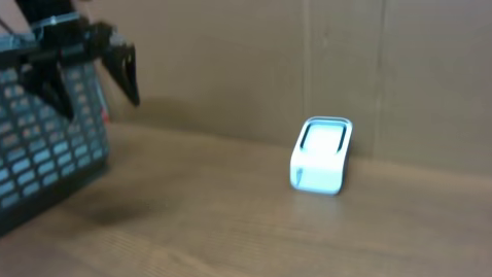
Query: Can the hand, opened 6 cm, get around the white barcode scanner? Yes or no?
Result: No
